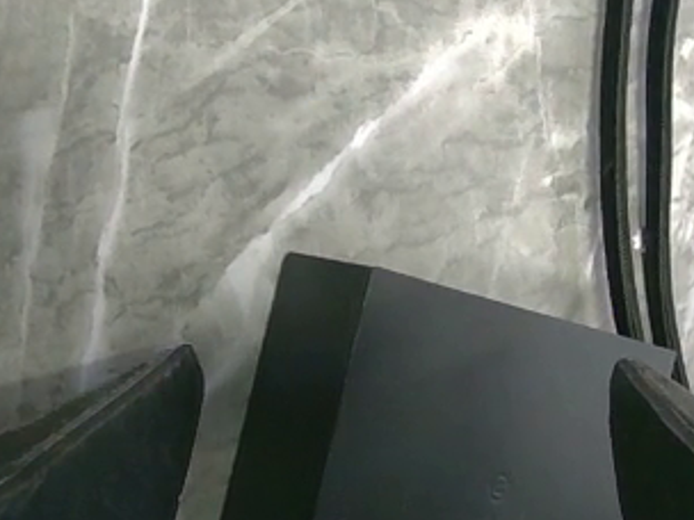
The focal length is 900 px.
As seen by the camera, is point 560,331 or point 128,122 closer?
point 128,122

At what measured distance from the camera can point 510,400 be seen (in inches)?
6.71

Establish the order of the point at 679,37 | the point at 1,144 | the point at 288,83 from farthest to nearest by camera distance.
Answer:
1. the point at 679,37
2. the point at 288,83
3. the point at 1,144

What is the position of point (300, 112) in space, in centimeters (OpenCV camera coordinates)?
(-0.8, -2.7, 16.6)

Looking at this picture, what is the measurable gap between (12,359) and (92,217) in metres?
0.025

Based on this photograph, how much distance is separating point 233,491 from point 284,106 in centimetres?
7.0

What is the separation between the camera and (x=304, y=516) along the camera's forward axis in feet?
0.477

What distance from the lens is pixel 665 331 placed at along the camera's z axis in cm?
24.3

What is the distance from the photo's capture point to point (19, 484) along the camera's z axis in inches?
3.66

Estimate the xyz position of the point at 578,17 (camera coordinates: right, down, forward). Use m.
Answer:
(0.056, -0.059, 0.211)

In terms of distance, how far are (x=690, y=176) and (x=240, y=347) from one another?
15.1cm

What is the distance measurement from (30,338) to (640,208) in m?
0.160

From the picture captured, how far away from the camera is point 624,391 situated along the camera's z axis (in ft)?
0.431

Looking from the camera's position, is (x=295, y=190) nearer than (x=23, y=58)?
No

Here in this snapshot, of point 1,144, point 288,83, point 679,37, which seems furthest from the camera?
point 679,37

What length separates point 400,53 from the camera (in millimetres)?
179

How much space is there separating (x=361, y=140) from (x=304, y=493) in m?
0.068

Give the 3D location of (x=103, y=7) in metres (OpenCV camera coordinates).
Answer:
(-0.037, -0.039, 0.142)

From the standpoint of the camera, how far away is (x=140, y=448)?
0.128 meters

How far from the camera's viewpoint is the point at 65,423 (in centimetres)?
11.3

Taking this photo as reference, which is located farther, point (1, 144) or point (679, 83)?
point (679, 83)

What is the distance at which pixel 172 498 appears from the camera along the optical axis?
0.142 meters

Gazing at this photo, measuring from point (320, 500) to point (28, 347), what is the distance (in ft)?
0.167
